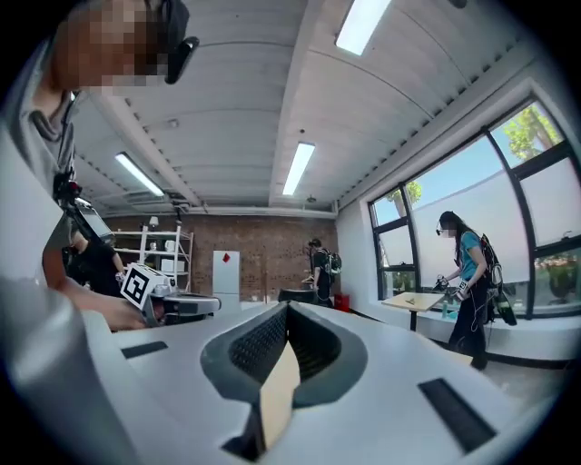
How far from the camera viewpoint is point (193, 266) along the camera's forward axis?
2974 mm

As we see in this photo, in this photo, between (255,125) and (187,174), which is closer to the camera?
(255,125)

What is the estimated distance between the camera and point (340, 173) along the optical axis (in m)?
2.44

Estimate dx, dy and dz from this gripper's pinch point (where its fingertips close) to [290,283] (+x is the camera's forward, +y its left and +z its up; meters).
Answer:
(3.220, -0.032, -1.122)

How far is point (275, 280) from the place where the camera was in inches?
129.40

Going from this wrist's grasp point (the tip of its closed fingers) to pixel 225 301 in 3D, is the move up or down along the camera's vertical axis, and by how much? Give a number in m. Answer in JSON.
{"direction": "down", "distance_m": 1.230}

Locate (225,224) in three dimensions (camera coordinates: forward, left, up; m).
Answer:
(3.316, 1.610, 0.299)

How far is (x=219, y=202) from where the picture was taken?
11.174ft

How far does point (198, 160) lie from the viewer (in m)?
1.89

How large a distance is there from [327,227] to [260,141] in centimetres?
280.1

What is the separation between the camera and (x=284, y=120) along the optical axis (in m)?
1.21

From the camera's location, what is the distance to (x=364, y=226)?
2.77m

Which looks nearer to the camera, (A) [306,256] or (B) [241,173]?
(B) [241,173]

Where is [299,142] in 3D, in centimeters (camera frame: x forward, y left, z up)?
(138.0, -11.4, 106.8)

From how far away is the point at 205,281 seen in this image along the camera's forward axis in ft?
9.71

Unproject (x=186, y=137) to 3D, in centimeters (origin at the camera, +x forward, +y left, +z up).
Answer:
(141.4, 143.0, 138.3)

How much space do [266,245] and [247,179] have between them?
163.2 cm

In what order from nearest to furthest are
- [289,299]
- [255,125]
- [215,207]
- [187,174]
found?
[289,299], [255,125], [187,174], [215,207]

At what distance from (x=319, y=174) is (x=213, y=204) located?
2.84m

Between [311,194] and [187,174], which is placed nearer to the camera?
[187,174]

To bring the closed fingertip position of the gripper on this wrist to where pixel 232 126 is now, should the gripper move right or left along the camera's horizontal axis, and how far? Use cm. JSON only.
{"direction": "left", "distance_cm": 70.6}

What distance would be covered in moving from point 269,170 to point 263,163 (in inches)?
7.25

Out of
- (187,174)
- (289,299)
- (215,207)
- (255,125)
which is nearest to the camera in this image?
(289,299)

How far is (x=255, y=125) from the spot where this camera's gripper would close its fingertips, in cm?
201.0

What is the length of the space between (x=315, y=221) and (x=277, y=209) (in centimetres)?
118.4

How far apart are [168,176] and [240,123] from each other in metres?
1.64

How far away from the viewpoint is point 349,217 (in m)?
3.22
